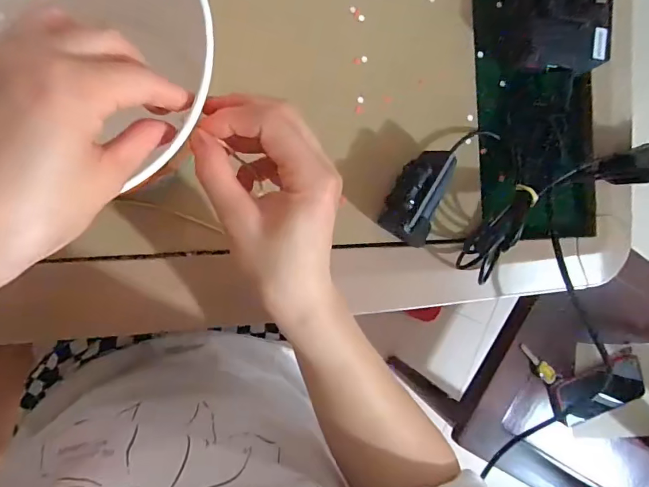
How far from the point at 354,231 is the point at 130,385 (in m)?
0.23

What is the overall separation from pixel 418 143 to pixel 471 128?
4.7 cm

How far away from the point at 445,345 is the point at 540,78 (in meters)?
0.94

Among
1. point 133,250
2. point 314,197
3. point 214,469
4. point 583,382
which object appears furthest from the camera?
point 583,382

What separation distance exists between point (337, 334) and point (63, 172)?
17.1 cm

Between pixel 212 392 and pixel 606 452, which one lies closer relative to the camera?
pixel 212 392

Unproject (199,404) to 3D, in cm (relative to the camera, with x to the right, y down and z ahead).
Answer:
(-10.2, 13.2, 37.0)

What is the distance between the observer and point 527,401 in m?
0.75

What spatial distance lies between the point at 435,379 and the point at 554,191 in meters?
0.95

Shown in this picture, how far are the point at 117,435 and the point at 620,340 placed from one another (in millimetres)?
804

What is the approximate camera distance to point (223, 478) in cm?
28.7

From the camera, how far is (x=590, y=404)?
861 mm

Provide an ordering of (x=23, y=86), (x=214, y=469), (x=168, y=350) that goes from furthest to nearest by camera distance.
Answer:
(x=168, y=350)
(x=214, y=469)
(x=23, y=86)

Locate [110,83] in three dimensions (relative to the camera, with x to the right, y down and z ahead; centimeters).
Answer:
(-8.5, -6.3, 17.9)

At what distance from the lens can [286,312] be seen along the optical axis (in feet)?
0.82

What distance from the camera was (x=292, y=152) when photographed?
8.70 inches

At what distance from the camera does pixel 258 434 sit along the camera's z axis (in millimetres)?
361

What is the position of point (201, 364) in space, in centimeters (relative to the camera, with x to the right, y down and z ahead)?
(-11.6, 11.4, 42.6)

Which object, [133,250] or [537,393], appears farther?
[537,393]

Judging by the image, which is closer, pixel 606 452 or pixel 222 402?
pixel 222 402

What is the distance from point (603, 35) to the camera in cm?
36.4

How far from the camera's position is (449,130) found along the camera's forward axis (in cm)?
38.3

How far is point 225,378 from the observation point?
410 mm
